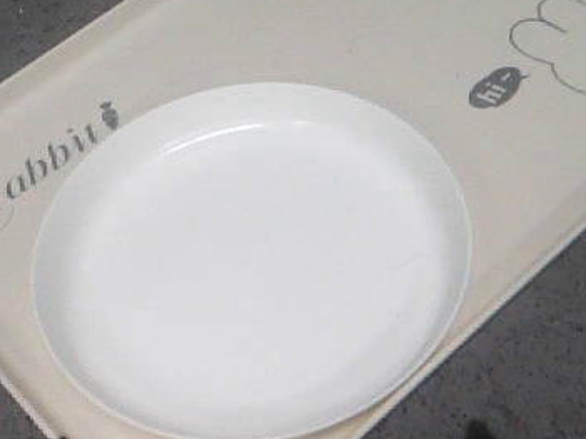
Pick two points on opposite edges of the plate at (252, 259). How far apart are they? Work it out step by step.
True size: about 18.1 cm
Opposite edges: (34, 263), (469, 263)
Size in the image = 469 - 34 = 435 px
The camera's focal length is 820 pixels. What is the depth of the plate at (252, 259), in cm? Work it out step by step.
Distance from the camera = focal length * true size / size in the image = 820 * 18.1 / 435 = 34.1 cm
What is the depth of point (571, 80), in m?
0.39
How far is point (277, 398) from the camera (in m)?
0.32
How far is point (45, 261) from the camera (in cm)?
35.2
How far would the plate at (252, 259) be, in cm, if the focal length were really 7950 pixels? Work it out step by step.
Distance from the camera = focal length * true size / size in the image = 7950 * 18.1 / 435 = 330.8 cm
